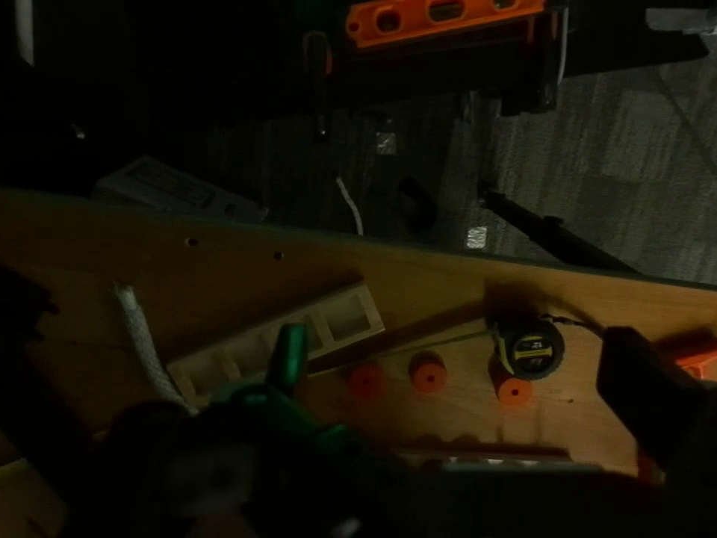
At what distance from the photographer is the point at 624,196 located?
1.466 metres

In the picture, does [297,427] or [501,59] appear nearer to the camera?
[297,427]

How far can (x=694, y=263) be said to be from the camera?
5.041ft

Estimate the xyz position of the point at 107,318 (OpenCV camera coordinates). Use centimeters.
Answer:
(-25.0, 5.0, 54.4)

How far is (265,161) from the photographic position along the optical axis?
1396 millimetres

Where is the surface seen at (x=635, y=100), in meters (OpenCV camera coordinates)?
(0.696, -0.424, 1.390)

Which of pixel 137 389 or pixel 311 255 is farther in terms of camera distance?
pixel 137 389

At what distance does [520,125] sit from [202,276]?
109.5 centimetres

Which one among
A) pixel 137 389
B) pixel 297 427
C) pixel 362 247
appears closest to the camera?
pixel 297 427

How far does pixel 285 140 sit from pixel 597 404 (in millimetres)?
1019

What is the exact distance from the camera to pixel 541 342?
527 millimetres

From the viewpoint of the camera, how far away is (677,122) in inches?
55.52

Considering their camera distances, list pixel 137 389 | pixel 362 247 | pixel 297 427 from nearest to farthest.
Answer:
pixel 297 427
pixel 362 247
pixel 137 389

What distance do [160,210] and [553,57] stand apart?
412mm

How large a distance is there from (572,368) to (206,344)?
38.1 centimetres

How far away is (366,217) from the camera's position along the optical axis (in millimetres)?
1456

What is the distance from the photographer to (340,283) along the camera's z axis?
540 millimetres

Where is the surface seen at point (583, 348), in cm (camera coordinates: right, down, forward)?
(23.4, 8.3, 57.1)

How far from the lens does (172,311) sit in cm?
54.4

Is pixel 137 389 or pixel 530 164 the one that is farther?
pixel 530 164

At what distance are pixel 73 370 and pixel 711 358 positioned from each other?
64.8 cm

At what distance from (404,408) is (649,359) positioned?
467mm

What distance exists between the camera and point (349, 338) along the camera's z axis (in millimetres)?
549
